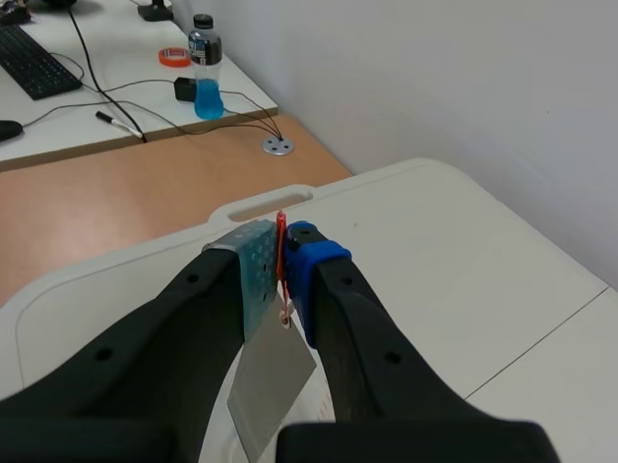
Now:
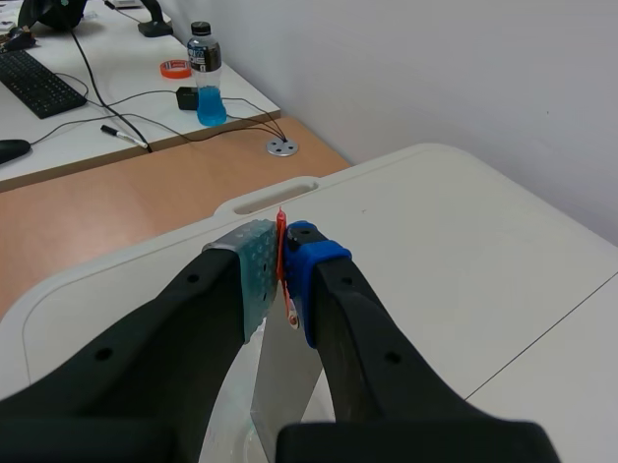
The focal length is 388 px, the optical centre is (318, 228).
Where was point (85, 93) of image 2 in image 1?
[80, 77]
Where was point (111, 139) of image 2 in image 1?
[106, 126]
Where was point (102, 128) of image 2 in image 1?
[97, 114]
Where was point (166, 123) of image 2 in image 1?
[163, 113]
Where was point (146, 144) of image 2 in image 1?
[141, 134]
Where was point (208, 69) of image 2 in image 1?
[208, 62]
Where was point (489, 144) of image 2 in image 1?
[482, 161]
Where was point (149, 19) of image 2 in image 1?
[149, 2]
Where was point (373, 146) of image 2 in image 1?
[368, 152]
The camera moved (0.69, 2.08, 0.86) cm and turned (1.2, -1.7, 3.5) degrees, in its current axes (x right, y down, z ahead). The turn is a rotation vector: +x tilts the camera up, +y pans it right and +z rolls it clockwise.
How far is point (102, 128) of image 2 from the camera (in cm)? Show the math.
In image 1: (97, 114)
Lens distortion: small
Corrected for the turn = (97, 114) rotated by (-1.2, 1.7, -3.5) degrees = (107, 138)
Disparity in y = 138 - 128 = 10 px
Pixels from centre = 138 - 228 = -90 px
Depth = (focal length * move down - pixels from centre * move ahead) / disparity = (388 * 2.08 - (-90) * 0.86) / 10 = (807.04 - (-77.4)) / 10 = 884.44 / 10 = 88.4 cm
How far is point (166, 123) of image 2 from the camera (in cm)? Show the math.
In image 1: (163, 113)
Lens distortion: small
Corrected for the turn = (163, 113) rotated by (-1.2, 1.7, -3.5) degrees = (171, 132)
Disparity in y = 132 - 123 = 9 px, too small to triangulate
Depth by eye ≈ 91.6 cm
